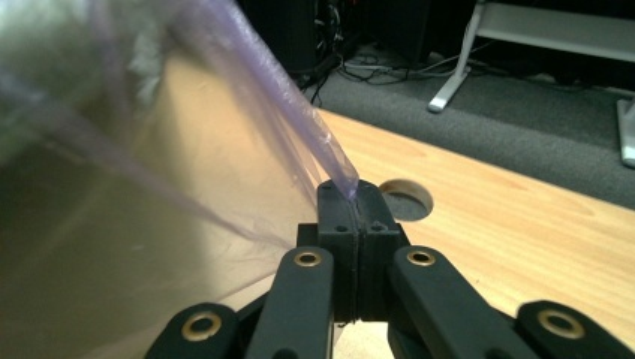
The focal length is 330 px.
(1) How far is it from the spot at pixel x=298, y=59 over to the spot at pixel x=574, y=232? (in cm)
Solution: Roughly 141.3 cm.
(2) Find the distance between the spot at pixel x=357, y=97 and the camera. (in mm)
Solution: Around 1620 mm.
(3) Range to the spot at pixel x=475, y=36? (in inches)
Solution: Maybe 64.8 in.
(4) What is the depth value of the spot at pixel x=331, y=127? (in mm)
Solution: It's about 355 mm away.
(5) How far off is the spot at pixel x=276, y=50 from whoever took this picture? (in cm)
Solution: Close to 147.9 cm.
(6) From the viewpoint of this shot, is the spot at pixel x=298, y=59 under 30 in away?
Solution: no
